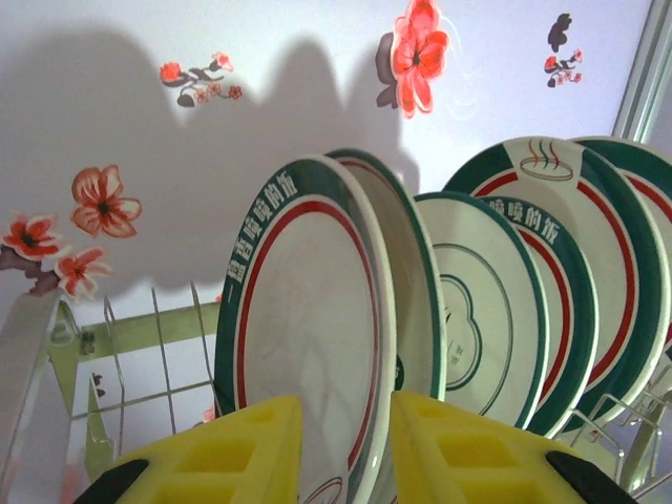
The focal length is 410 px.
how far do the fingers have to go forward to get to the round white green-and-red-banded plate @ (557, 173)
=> 18.7 cm forward.
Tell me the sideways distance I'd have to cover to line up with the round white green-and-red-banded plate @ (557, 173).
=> Probably 13.7 cm to the right.
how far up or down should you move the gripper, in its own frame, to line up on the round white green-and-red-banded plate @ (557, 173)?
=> 0.9 cm up.
